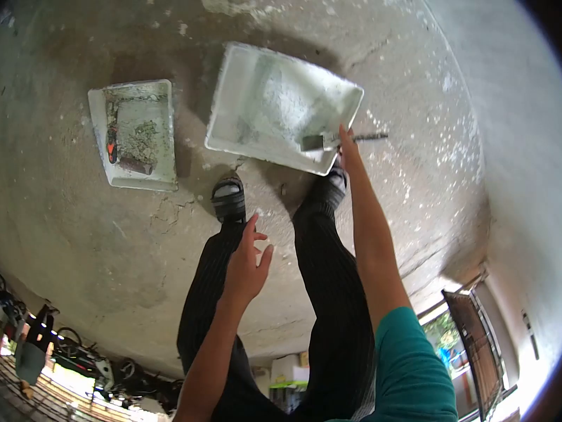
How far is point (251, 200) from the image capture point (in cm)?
70.6

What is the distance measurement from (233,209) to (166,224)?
30.6 centimetres

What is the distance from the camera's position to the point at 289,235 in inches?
32.71

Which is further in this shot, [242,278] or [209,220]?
[209,220]

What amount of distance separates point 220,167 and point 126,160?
0.304 meters

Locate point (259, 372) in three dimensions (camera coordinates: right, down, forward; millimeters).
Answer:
(-209, 1982, 2098)

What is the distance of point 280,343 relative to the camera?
156.0cm

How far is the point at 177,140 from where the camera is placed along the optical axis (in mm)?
563

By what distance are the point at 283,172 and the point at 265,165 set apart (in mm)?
59

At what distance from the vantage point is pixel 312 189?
26.93 inches

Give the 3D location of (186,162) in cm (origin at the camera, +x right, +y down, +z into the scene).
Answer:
(-28.7, -15.1, 60.7)

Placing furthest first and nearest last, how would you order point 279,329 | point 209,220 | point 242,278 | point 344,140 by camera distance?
point 279,329 > point 209,220 > point 344,140 > point 242,278

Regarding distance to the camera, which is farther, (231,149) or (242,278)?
(231,149)

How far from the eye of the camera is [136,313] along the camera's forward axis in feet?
3.987

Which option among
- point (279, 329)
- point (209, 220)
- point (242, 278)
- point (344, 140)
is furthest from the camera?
point (279, 329)

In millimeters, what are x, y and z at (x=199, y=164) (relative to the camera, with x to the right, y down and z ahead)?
(-249, -145, 617)

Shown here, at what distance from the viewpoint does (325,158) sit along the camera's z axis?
61.2 centimetres

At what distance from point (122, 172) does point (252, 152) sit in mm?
450

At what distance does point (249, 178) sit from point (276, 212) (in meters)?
0.162

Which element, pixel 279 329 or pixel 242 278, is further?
pixel 279 329

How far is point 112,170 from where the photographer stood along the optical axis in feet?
1.830

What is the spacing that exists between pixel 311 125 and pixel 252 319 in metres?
1.201

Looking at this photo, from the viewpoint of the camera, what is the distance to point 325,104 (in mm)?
511
